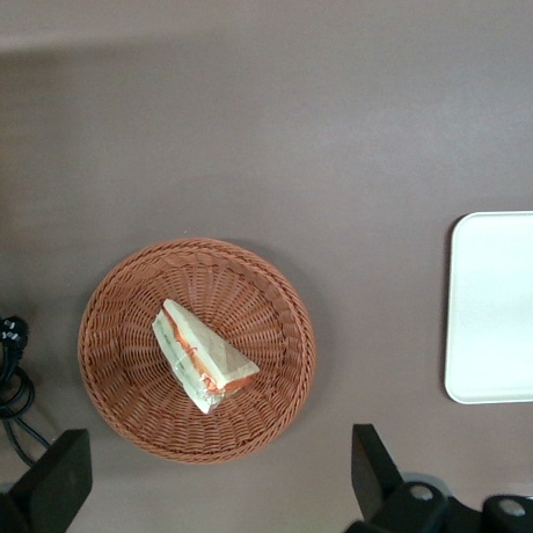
Prompt: Panning which way, right or left, would carry the tray near (x=510, y=348) out of view before it ever reaches the centre?
Response: Left

Prompt: Which way should the wrist camera pan, left or right, to push the basket near (x=125, y=312) out of the image soonest?
Response: Right

